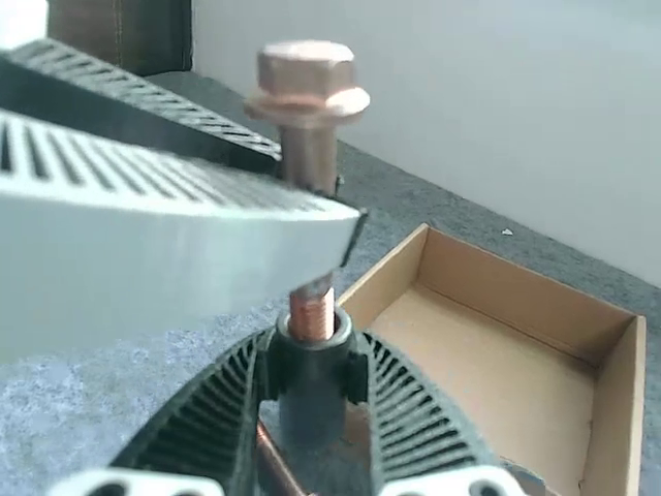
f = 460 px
What's the depth of the point at column 548, row 326 in this frame?
Answer:
The depth is 31.8 centimeters.
From this vantage point, how far off is the black sleeve at column 310, row 398?
Answer:
Depth: 11.1 centimeters.
how far away is the point at column 486, row 407 from the camera in this shot
Answer:
Close to 27.1 centimeters.
Could you estimate how far the point at column 329, row 21 is from the camera?
Answer:
Its depth is about 53.2 centimeters.
Which one is less deep in the scene, the point at column 91, row 106 or the point at column 475, row 25?
Answer:
That would be the point at column 91, row 106.
From the camera's point of view, which is nearer: the point at column 450, row 251 or the point at column 326, row 96?
Answer:
It looks like the point at column 326, row 96 is nearer.
